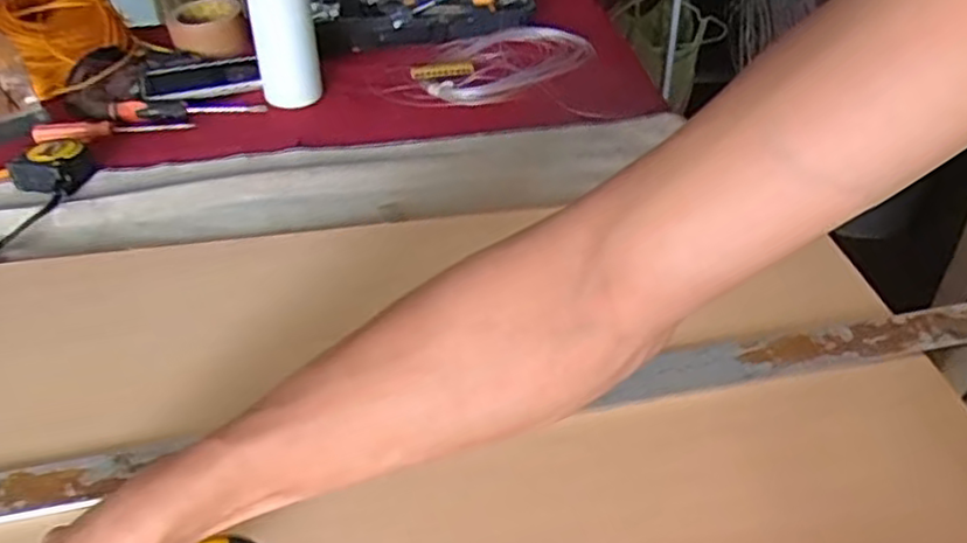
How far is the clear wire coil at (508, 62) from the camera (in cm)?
97.8
